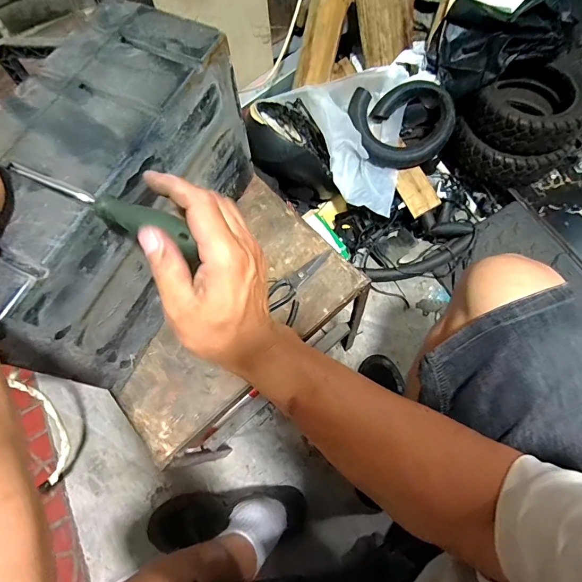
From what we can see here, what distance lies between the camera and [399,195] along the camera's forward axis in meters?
0.893

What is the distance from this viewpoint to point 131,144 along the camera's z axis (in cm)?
33.1

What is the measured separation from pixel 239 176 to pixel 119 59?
0.683 feet

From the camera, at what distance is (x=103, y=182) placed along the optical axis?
319mm

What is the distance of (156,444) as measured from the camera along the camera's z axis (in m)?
0.454

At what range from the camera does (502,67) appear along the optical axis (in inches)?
31.54

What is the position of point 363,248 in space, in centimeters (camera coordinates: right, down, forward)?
(18.1, -10.7, 95.2)

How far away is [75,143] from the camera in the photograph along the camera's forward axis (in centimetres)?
33.0

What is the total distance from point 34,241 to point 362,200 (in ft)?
2.258

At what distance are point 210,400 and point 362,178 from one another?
644 millimetres

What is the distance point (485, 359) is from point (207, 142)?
15.41 inches

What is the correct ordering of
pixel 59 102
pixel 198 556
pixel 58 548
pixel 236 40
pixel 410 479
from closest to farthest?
pixel 410 479 < pixel 59 102 < pixel 198 556 < pixel 58 548 < pixel 236 40

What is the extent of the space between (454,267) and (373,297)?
20.2cm

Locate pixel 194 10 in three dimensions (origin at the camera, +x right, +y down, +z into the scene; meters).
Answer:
(-0.197, -0.574, 0.779)

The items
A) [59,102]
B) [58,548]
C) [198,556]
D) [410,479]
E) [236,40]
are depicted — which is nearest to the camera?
[410,479]

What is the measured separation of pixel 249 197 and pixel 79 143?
0.272 metres

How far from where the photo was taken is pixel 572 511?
0.780 feet

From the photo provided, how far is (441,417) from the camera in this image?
314 millimetres

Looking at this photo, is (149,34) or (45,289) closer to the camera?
(45,289)

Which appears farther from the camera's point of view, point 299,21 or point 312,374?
point 299,21

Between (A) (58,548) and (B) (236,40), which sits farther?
(B) (236,40)

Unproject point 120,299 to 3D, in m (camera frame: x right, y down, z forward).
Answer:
(-0.178, 0.009, 0.396)

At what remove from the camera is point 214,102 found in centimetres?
41.1
